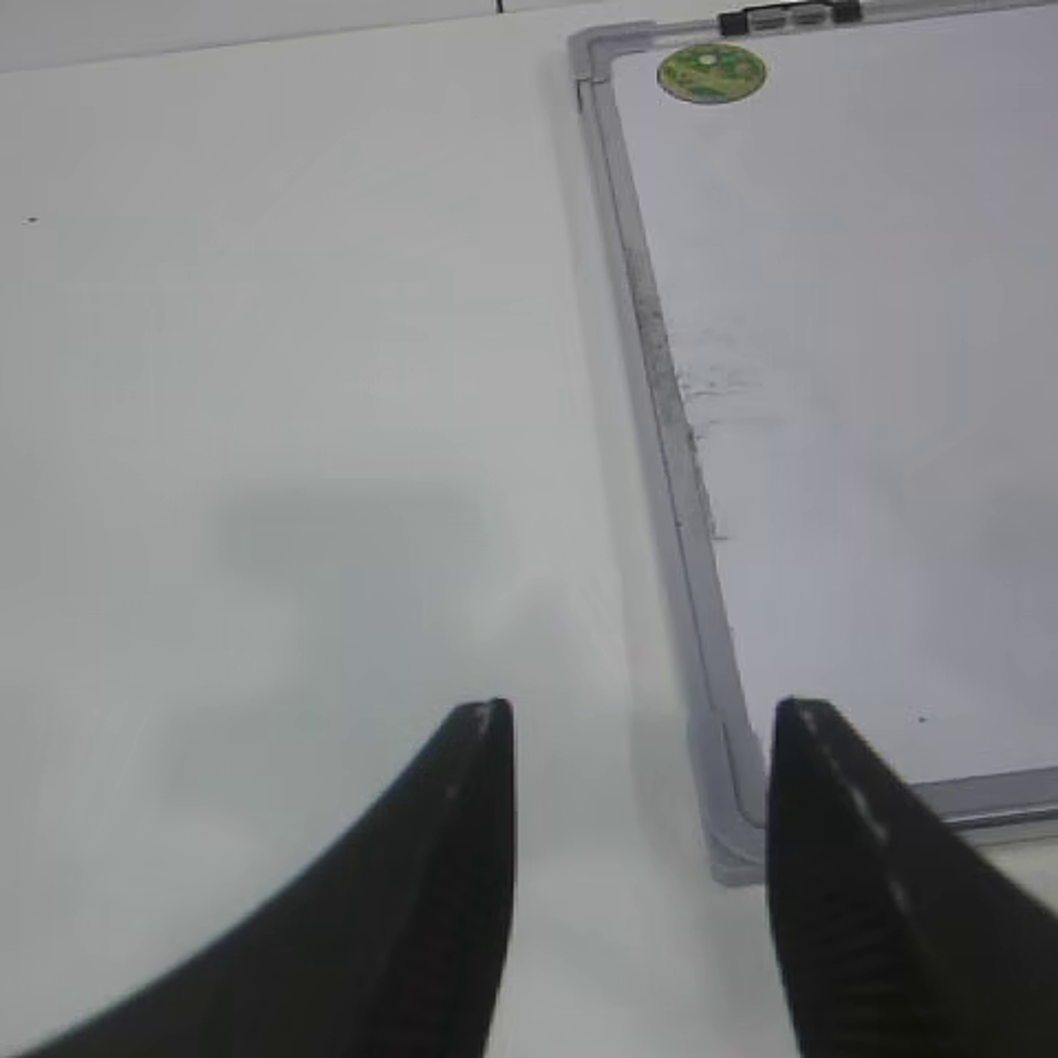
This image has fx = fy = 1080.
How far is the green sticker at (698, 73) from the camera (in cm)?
56.0
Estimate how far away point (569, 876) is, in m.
0.308
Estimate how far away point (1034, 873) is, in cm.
30.2
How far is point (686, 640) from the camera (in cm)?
35.0
